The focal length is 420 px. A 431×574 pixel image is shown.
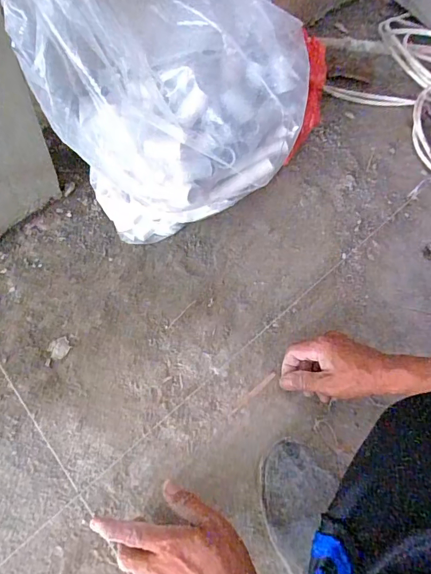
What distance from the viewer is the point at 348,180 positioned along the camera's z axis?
2.419 ft

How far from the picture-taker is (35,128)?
482mm

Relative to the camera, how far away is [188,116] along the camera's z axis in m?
0.439

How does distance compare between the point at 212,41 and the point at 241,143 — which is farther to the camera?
the point at 241,143

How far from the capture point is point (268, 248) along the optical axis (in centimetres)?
66.7

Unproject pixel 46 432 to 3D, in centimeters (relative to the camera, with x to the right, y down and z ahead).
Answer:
(-21.1, 18.0, 51.4)

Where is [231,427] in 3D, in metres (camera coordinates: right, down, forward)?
(0.018, 0.179, 0.555)

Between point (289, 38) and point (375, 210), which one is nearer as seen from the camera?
point (289, 38)

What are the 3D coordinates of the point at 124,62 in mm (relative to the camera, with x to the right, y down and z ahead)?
(-97, -237, 421)

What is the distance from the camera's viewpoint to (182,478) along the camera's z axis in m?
0.529

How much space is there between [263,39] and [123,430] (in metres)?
0.480

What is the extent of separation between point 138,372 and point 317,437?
0.804 feet

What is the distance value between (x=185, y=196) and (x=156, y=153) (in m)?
0.057

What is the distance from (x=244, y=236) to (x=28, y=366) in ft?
1.210

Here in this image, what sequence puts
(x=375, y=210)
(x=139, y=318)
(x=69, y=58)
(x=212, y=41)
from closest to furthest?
(x=69, y=58)
(x=212, y=41)
(x=139, y=318)
(x=375, y=210)

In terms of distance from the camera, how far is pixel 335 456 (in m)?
0.556

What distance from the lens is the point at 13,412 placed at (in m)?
0.515

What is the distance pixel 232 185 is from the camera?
1.650 feet

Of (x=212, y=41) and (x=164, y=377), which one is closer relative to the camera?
(x=212, y=41)

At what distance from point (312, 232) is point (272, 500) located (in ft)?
1.284

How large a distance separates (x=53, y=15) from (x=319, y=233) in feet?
1.594

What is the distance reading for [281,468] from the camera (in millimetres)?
501

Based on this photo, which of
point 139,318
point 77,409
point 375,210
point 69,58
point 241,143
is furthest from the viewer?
point 375,210
